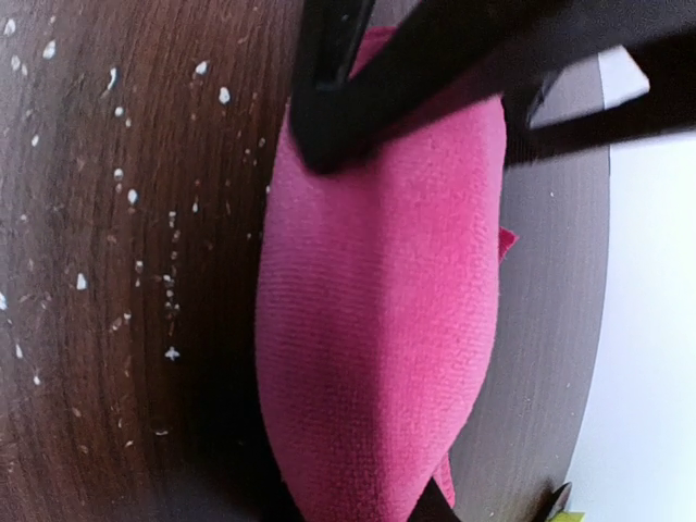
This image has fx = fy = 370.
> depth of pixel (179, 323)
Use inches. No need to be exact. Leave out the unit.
3
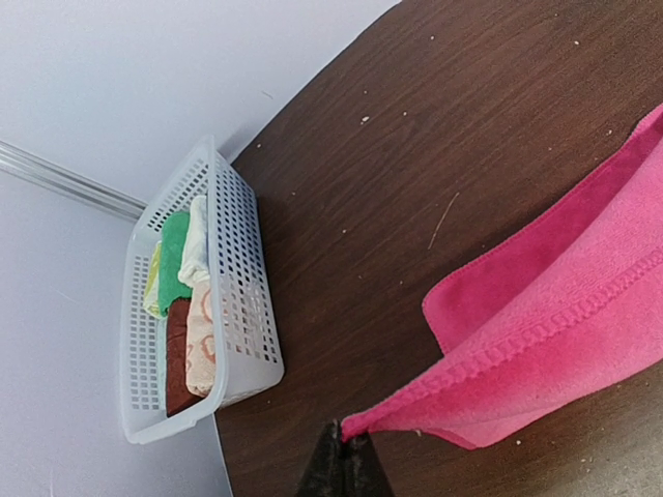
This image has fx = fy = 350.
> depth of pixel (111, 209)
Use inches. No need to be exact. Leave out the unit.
21
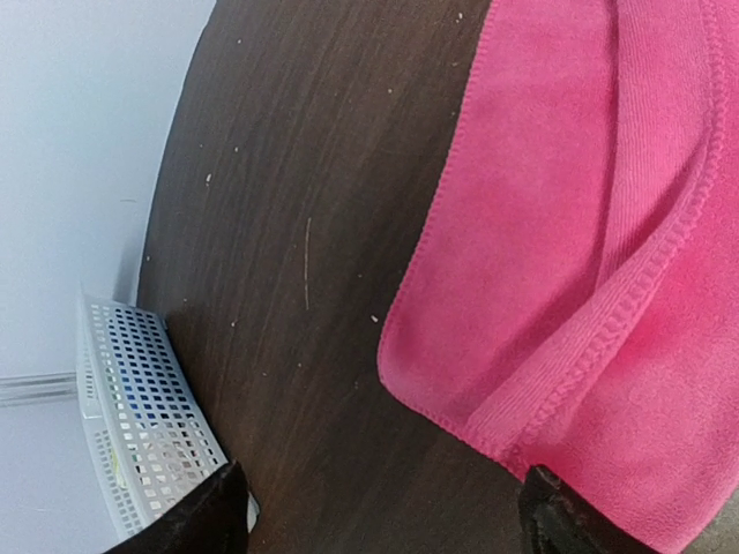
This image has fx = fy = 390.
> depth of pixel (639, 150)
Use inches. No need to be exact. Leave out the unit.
4
